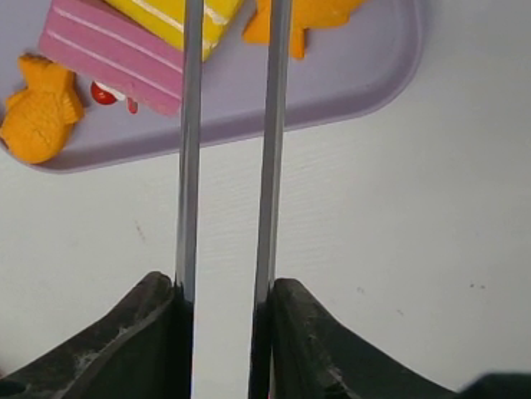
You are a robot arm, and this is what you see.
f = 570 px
Q1. Does the right half of the photo contain less or more of the pink cake located at (86, 38) than the left half?
A1. Less.

Q2. Relative to the gripper in the camera image, which side does the pink cake located at (86, 38) leave unoccupied, right or left?
A2. Right.

